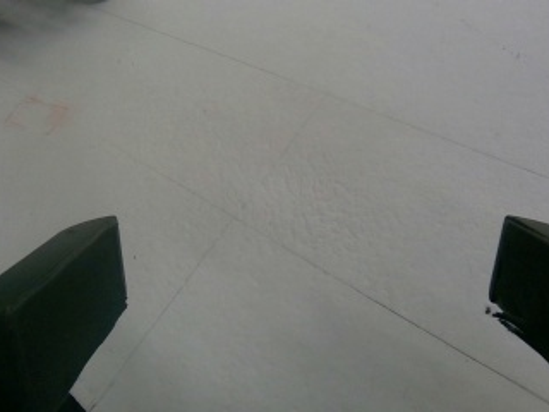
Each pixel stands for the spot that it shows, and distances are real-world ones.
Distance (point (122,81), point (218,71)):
6.9 cm.
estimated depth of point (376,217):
18.2 cm.
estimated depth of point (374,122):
20.6 cm.
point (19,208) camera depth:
22.0 cm.
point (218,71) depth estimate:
24.4 cm.
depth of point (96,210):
21.1 cm.
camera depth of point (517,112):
19.5 cm.
